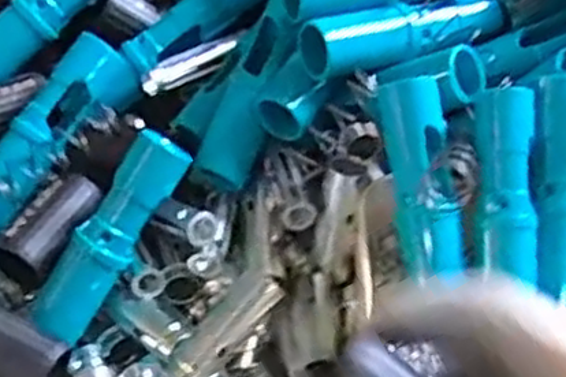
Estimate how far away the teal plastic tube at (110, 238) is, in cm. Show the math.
Edges: (172, 142), (44, 336)
Physical size ≈ 12.1 cm
Size in pixels = √((172 − 44)² + (336 − 142)²) = 232 px
Focal length ≈ 880 px
Distance = focal length × physical size ÷ size in pixels = 880 × 12.1 ÷ 232 = 45.9 cm
